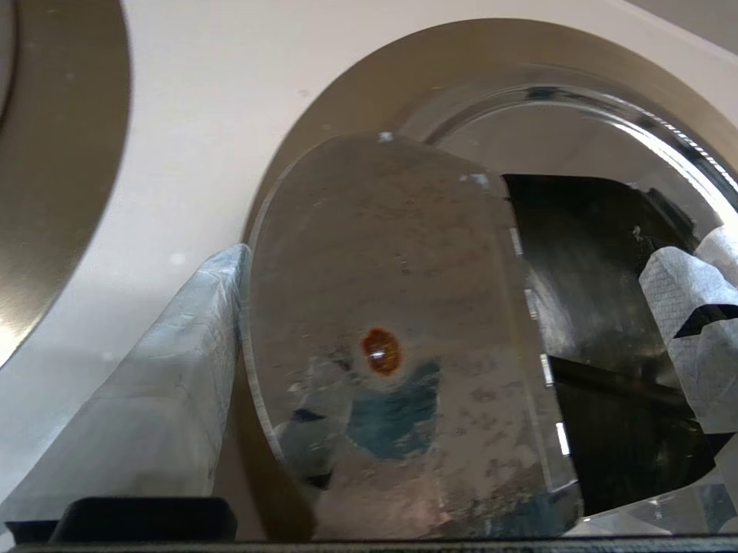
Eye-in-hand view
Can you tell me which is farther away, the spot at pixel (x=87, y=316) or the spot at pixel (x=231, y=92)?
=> The spot at pixel (x=231, y=92).
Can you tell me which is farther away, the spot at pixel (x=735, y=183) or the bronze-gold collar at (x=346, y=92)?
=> The spot at pixel (x=735, y=183).
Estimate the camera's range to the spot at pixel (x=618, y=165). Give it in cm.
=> Approx. 23.1cm.
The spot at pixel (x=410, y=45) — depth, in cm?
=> Approx. 21.5cm.
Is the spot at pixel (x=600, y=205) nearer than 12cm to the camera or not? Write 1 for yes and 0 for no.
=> 0
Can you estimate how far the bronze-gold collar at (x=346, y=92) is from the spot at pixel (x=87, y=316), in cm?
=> Approx. 12.4cm.
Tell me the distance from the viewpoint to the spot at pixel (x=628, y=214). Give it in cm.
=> Approx. 21.6cm.
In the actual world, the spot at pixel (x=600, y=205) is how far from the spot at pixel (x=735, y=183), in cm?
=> Approx. 9.3cm.
